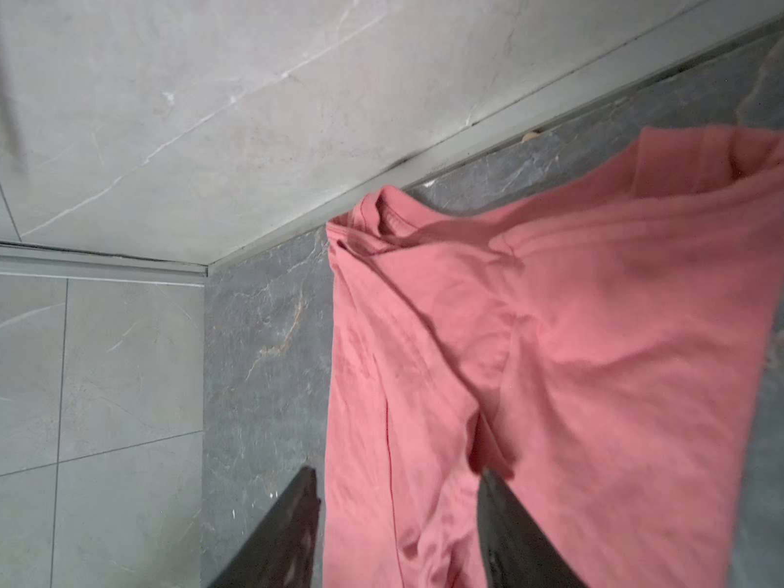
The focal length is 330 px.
- the fabric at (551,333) left-right offset from the jaws: 7.8cm to the right
- end effector to the fabric axial: 7.7cm
